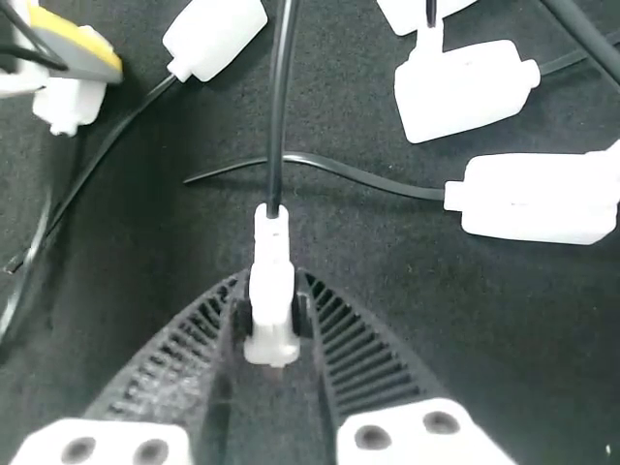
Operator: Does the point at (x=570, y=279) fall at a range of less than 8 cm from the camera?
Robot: No.
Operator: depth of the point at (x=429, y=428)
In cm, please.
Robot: 7.7 cm.
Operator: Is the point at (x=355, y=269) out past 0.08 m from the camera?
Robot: Yes.
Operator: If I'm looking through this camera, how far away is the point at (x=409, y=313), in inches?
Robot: 6.8 in.
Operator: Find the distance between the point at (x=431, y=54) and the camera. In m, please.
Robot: 0.178 m.
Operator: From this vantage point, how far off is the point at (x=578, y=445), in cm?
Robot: 14.8 cm.
